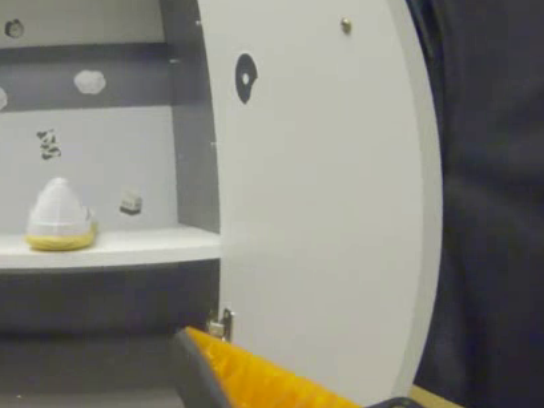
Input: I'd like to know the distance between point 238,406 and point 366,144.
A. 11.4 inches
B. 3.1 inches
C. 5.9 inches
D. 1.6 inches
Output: C.
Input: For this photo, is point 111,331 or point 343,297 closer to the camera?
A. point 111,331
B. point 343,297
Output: B.
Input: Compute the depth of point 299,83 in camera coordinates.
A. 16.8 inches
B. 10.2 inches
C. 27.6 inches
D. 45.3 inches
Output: B.
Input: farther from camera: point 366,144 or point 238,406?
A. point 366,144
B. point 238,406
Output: A.
